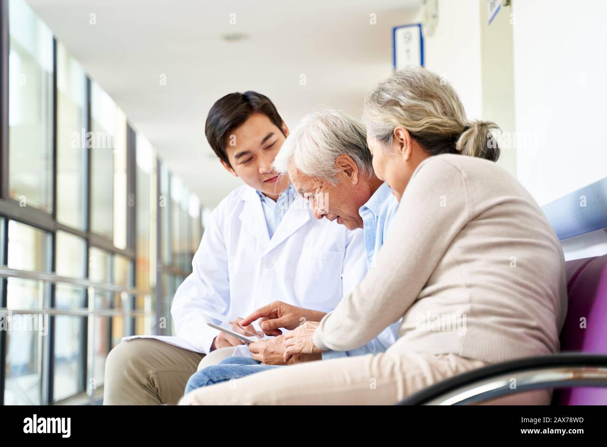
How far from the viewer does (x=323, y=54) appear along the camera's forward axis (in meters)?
6.40

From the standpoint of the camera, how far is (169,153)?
10.7 metres

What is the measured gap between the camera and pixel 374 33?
232 inches

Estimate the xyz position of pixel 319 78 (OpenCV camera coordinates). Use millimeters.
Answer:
(175, -1618, 7121)

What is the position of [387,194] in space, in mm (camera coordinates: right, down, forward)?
(246, -86, 1866)

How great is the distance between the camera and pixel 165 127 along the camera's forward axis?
898 centimetres

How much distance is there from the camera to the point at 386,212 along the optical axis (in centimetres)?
182

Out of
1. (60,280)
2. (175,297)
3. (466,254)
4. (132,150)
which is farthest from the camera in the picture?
(132,150)

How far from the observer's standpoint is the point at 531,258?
1209mm

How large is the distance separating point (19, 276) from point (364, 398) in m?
2.92

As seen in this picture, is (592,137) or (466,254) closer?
(466,254)

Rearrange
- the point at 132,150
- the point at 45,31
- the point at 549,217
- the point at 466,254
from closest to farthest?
the point at 466,254 → the point at 549,217 → the point at 45,31 → the point at 132,150

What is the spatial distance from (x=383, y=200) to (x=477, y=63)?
80.9 inches

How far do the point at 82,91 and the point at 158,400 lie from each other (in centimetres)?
559

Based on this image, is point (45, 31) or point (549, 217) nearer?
point (549, 217)

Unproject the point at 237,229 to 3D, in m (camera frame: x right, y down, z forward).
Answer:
(-0.25, 0.02, 2.46)

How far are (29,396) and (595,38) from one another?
4.52 meters

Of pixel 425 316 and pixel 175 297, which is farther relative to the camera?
pixel 175 297

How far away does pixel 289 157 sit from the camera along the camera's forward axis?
6.77ft

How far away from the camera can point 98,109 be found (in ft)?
24.8

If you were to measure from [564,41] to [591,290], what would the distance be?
1.06m

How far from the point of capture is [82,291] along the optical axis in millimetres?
6582
